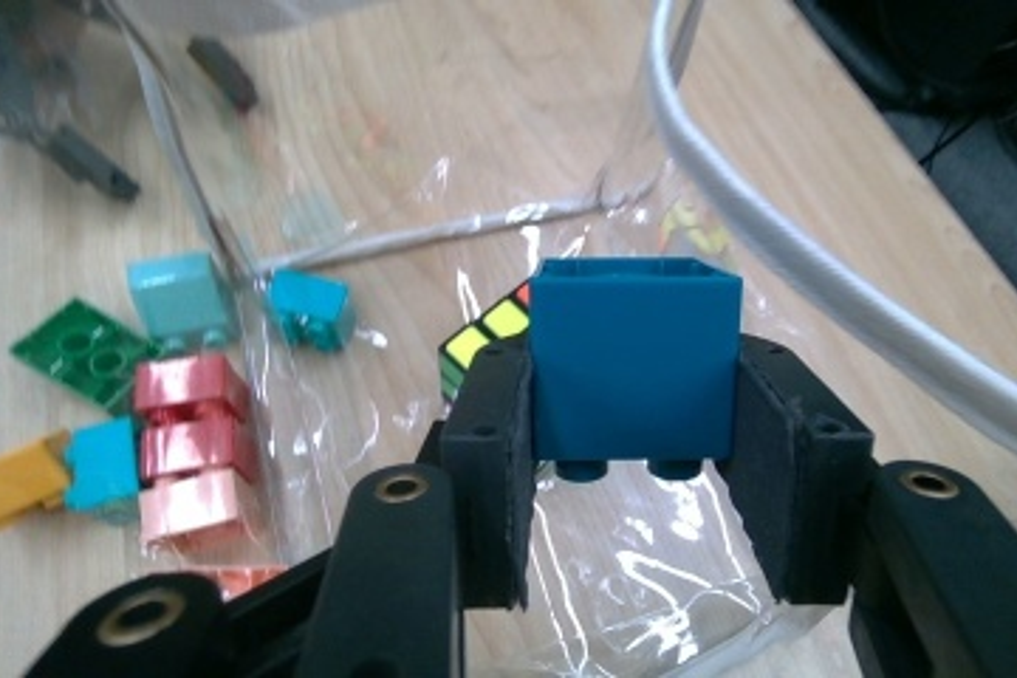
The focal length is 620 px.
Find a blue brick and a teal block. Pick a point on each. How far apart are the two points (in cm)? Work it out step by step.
Blue brick: at (634, 329), depth ≈ 8.8 cm
Teal block: at (176, 286), depth ≈ 25.8 cm
Difference in the image plane ≈ 17.9 cm
Depth difference = 25.8 - 8.8 = 17.0 cm
Total distance = √(difference in the image plane² + depth difference²) = √(17.9² + 17.0²) = 24.7 cm
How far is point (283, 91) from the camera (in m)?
0.36
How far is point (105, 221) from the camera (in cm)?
30.0
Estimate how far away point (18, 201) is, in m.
0.30
